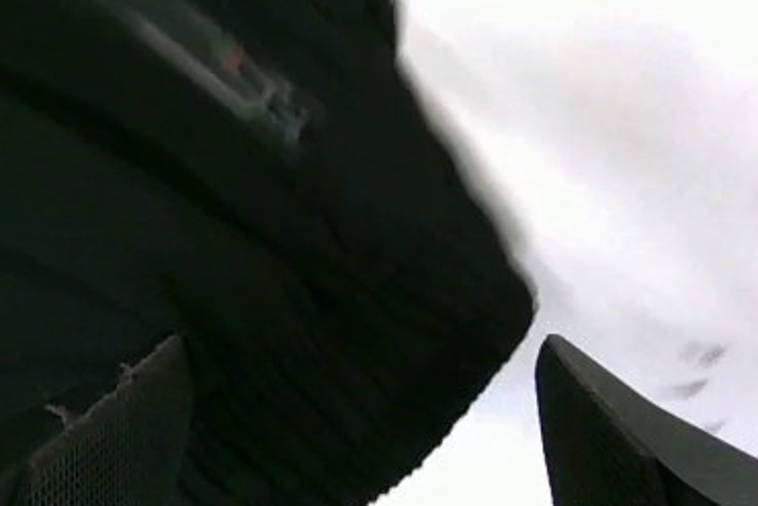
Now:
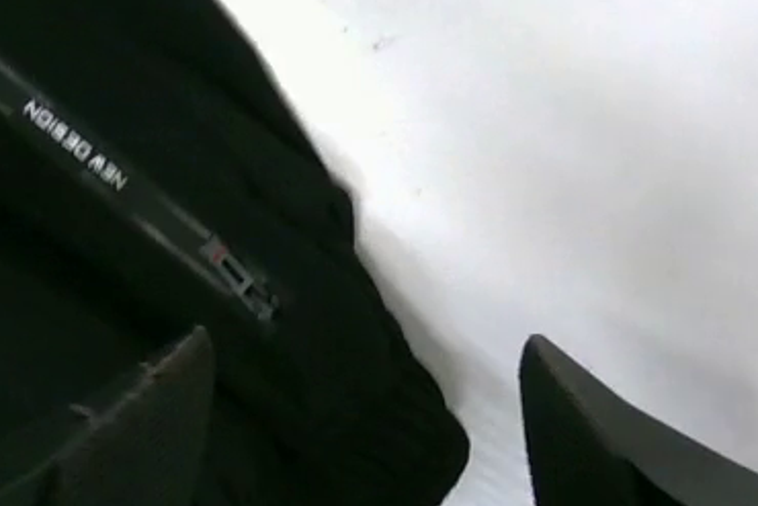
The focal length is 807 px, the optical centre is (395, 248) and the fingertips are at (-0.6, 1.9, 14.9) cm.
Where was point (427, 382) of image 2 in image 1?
[484, 226]
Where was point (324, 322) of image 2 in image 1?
[361, 146]
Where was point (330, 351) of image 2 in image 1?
[368, 182]
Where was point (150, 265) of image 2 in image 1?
[153, 75]
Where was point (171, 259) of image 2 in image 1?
[176, 65]
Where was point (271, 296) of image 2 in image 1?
[299, 108]
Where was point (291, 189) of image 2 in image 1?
out of view
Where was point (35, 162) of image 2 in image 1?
out of view
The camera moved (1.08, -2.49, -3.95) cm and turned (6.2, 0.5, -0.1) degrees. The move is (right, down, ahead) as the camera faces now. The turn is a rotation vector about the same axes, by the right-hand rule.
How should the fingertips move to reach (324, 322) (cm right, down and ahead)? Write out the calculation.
In image 1: (361, 146)
Lens distortion: small
Without the rotation = (361, 146) rotated by (-6.2, -0.5, 0.1) degrees = (354, 234)
Disparity in y = 234 - 322 = -88 px
Pixels from centre = 234 - 248 = -14 px
Depth = (focal length * move down - pixels from centre * move ahead) / disparity = (807 * (-2.49) - (-14) * (-3.95)) / (-88) = (-2009.43 - 55.3) / (-88) = -2064.73 / (-88) = 23.5 cm
Right of the camera = (x - centre x) * depth / focal length = (324 - 395) * 23.5 / 807 = -2.1 cm
Down from the camera = (y - centre y) * depth / focal length = (322 - 248) * 23.5 / 807 = 2.2 cm
Offset = (right, down, depth) - fingertips = (-2.1, 2.2, 23.5) - (-0.6, 1.9, 14.9) = (-1.5, 0.3, 8.6) cm
Between the fingers? no
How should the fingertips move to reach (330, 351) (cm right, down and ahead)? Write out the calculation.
In image 1: (368, 182)
Lens distortion: small
Without the rotation = (368, 182) rotated by (-6.2, -0.5, 0.1) degrees = (361, 269)
Disparity in y = 269 - 351 = -82 px
Pixels from centre = 269 - 248 = 21 px
Depth = (focal length * move down - pixels from centre * move ahead) / disparity = (807 * (-2.49) - 21 * (-3.95)) / (-82) = (-2009.43 - (-82.95)) / (-82) = -1926.48 / (-82) = 23.5 cm
Right of the camera = (x - centre x) * depth / focal length = (330 - 395) * 23.5 / 807 = -1.9 cm
Down from the camera = (y - centre y) * depth / focal length = (351 - 248) * 23.5 / 807 = 3.0 cm
Offset = (right, down, depth) - fingertips = (-1.9, 3.0, 23.5) - (-0.6, 1.9, 14.9) = (-1.3, 1.1, 8.6) cm
Between the fingers? no
